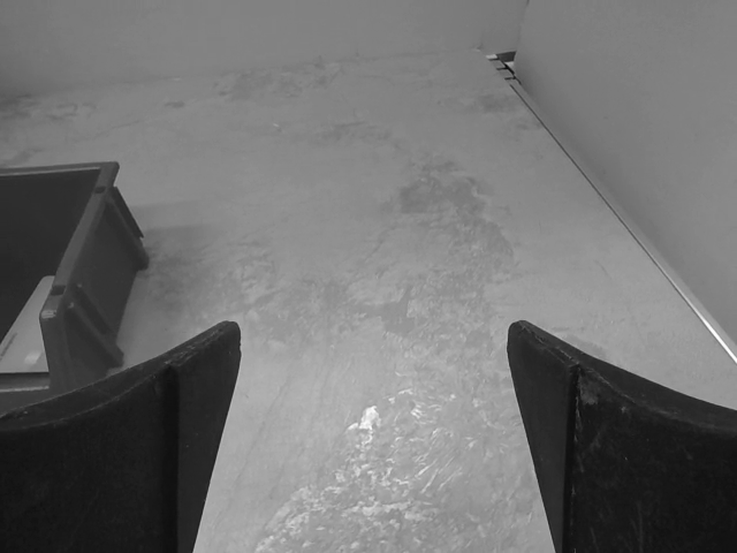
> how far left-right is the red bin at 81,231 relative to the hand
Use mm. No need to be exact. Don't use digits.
one hundred eighty-one millimetres left
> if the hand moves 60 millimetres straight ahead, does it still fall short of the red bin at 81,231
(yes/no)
yes
